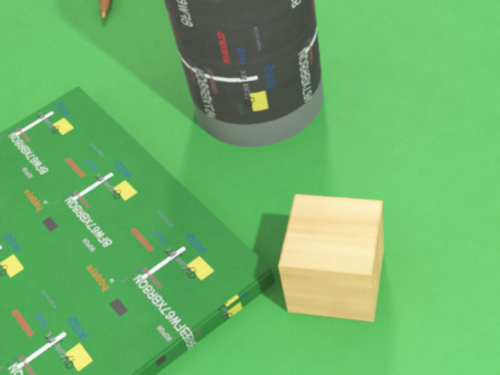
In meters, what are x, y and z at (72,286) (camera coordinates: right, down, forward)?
(-0.072, 0.040, 0.311)

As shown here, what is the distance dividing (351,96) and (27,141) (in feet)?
0.513

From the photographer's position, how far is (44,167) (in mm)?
357

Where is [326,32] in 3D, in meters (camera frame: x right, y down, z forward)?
(0.040, -0.081, 0.404)

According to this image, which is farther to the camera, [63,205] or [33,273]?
[63,205]

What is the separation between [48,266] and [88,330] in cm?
3.8

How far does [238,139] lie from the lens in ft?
1.168

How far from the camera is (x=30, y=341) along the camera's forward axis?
29.7 centimetres

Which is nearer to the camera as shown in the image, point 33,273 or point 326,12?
point 33,273

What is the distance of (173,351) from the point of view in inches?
11.38

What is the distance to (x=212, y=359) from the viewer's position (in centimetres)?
29.1

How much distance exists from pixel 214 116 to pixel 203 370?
0.389 feet

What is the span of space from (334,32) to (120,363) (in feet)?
0.685

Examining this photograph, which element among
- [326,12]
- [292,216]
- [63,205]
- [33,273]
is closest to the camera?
[292,216]

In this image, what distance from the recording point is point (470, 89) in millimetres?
362

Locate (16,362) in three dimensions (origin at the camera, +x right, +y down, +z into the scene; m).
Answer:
(-0.088, 0.066, 0.292)

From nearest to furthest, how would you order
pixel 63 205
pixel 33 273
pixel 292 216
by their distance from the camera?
pixel 292 216
pixel 33 273
pixel 63 205

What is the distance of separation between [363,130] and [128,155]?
109mm

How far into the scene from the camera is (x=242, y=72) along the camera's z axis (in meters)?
0.323

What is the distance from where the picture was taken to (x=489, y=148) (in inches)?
13.27

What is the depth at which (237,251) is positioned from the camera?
31.0 centimetres

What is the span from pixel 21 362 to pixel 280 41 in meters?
0.162
